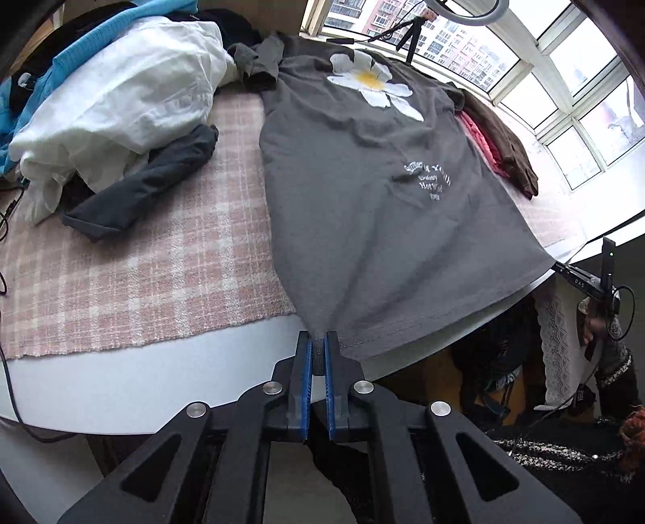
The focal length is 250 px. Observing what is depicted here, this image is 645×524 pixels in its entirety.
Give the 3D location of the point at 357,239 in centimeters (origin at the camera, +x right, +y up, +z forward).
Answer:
(3.6, 3.2, 22.8)

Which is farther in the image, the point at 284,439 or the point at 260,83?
the point at 260,83

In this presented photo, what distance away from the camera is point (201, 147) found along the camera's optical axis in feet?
0.608

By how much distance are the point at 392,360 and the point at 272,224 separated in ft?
0.545

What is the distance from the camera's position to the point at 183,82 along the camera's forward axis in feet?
0.482

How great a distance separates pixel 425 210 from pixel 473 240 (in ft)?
0.310

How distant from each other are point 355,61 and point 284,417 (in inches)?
21.14

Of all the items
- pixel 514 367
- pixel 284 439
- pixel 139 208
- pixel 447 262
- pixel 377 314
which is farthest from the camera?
pixel 514 367

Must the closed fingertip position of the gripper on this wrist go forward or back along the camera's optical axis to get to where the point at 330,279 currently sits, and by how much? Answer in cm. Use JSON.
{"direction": "forward", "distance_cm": 7.7}

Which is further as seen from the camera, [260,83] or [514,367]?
[514,367]

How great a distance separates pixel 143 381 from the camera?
0.147 m

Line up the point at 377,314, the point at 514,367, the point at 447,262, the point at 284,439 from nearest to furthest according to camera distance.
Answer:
the point at 284,439 → the point at 377,314 → the point at 447,262 → the point at 514,367

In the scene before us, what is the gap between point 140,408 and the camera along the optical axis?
0.138 metres

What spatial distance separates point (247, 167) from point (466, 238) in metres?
0.288

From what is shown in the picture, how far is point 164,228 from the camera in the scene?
0.614 feet

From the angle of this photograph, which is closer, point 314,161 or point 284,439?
point 284,439

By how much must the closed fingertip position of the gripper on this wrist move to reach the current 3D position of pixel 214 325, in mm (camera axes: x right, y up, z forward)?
(-81, -6, 48)

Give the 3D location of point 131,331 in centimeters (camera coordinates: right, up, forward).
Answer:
(-15.2, -4.7, 15.5)

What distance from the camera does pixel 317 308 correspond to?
0.194 m

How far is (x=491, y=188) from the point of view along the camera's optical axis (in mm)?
377

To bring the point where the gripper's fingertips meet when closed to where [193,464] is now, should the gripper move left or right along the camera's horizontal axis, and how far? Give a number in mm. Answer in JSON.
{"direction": "left", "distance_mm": 32}

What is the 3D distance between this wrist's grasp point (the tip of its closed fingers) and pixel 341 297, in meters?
0.079

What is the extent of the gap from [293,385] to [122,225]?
0.179m

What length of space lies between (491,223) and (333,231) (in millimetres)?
295

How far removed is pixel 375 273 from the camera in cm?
22.6

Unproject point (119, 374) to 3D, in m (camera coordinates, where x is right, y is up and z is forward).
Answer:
(-0.162, -0.082, 0.140)

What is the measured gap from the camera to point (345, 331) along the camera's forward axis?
201mm
